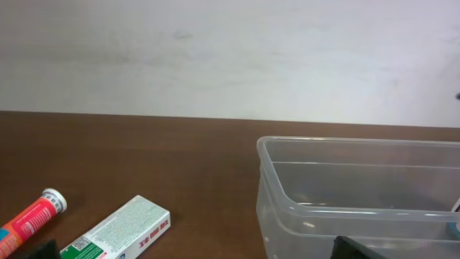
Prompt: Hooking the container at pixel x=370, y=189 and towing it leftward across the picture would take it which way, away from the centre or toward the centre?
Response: toward the centre

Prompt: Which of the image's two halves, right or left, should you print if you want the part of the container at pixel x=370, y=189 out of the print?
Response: left

